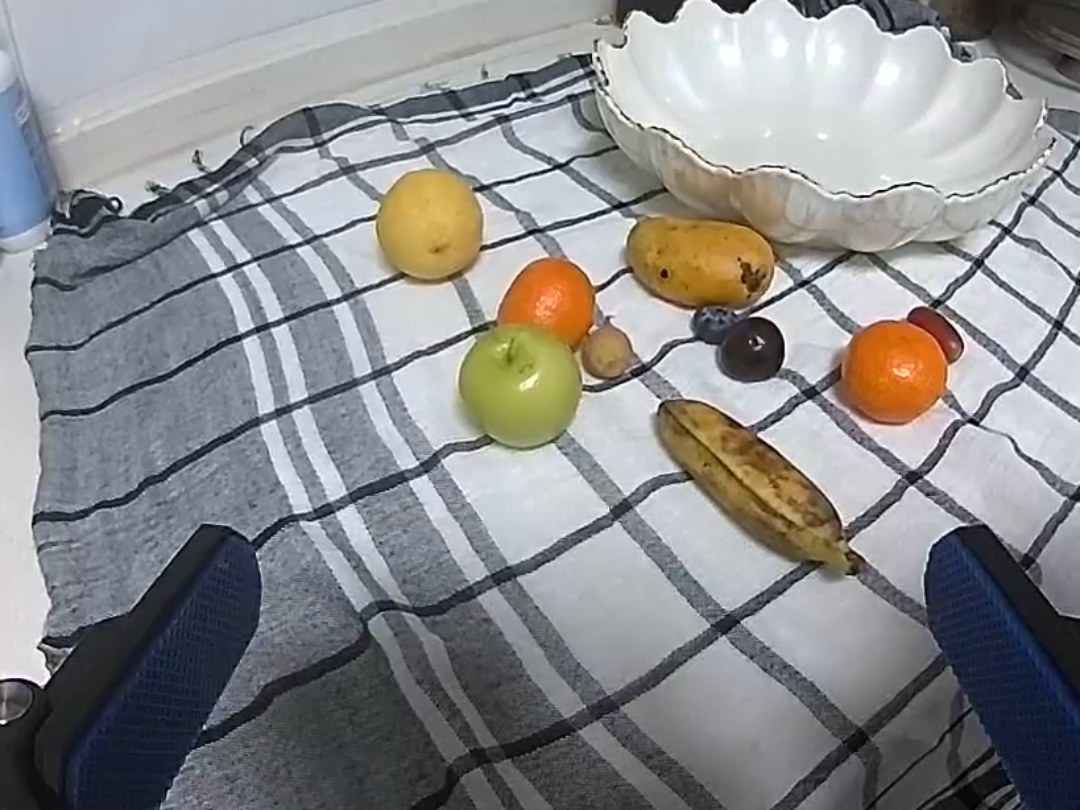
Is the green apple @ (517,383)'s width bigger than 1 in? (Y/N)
Y
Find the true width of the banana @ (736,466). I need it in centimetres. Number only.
2.9
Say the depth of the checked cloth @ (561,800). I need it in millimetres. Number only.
215
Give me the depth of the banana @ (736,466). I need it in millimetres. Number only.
291
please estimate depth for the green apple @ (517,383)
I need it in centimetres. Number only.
30.7
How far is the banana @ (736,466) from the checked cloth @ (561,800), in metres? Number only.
0.135
